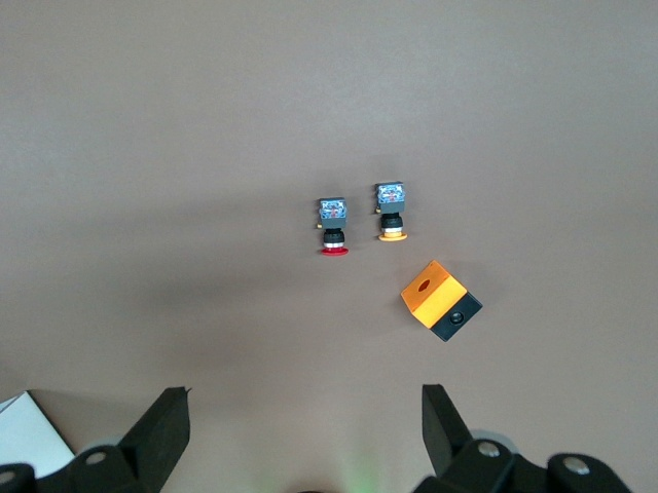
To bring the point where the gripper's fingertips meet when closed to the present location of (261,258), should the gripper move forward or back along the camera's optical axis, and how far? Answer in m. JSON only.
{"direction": "forward", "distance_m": 0.406}

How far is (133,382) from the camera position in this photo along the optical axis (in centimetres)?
61.1

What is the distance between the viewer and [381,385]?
0.631 m

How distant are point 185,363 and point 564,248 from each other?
1.952ft

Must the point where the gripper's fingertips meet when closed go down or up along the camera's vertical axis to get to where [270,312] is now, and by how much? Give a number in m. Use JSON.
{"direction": "down", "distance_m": 0.036}

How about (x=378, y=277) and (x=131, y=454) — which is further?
(x=378, y=277)

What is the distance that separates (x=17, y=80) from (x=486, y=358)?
0.759 metres

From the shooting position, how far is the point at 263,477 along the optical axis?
66.7 centimetres

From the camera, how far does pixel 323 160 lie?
1.764ft

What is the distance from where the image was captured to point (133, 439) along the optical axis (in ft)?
0.375

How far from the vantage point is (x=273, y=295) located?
1.918 ft

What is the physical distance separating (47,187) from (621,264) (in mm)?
828

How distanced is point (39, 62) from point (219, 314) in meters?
0.398

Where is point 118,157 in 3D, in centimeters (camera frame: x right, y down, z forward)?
(-28.3, -12.1, 52.5)

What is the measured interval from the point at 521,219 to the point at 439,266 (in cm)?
14.2

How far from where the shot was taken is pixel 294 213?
21.84 inches

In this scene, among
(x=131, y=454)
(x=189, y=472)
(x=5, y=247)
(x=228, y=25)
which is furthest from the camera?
(x=189, y=472)

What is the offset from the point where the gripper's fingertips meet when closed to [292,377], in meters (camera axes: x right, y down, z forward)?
(-0.050, 0.142, 0.457)

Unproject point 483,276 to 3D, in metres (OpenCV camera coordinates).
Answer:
(0.227, 0.043, 0.590)

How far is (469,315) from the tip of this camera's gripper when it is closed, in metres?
0.408

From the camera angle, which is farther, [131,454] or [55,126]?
[55,126]

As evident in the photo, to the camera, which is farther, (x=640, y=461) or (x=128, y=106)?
(x=640, y=461)

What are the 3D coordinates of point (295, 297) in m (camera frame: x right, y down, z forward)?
(-0.052, 0.073, 0.587)

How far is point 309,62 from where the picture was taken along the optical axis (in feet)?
1.655

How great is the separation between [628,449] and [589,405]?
124mm

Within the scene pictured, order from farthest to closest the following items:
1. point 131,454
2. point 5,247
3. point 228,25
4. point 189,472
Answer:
1. point 189,472
2. point 5,247
3. point 228,25
4. point 131,454

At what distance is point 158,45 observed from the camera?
0.492 meters
